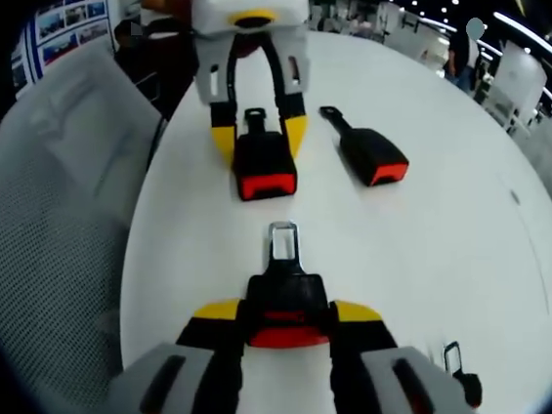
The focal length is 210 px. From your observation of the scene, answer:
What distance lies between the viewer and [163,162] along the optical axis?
21.5 cm

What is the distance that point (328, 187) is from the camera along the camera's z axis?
189 millimetres

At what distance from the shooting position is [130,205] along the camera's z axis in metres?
0.20

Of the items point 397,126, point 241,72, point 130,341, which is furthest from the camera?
point 241,72

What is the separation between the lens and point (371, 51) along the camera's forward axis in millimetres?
702

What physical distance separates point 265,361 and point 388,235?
13.9cm

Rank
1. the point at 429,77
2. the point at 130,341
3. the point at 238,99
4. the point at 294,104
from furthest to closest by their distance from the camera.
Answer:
1. the point at 429,77
2. the point at 238,99
3. the point at 294,104
4. the point at 130,341

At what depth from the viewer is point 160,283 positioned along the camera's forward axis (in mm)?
136

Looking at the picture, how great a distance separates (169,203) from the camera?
180 mm

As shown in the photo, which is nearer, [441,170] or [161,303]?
[161,303]

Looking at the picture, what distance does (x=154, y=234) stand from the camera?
160 mm

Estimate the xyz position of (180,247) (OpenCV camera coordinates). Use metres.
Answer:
(-0.078, 0.033, 0.154)

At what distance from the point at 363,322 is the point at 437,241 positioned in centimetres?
14.0

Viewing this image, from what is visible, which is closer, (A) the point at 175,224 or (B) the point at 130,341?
(B) the point at 130,341

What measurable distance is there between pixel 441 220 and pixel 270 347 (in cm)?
20.1

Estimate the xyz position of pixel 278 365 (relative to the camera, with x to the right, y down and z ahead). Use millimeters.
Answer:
(1, 102, 104)

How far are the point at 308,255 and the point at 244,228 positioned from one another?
5.4 cm

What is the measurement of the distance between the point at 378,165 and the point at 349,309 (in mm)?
130

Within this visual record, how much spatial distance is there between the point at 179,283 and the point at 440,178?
30.7cm

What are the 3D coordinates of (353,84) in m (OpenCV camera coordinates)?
(0.161, -0.260, 0.359)

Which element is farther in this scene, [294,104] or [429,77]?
[429,77]

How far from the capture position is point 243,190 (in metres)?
0.17

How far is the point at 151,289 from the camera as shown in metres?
0.13
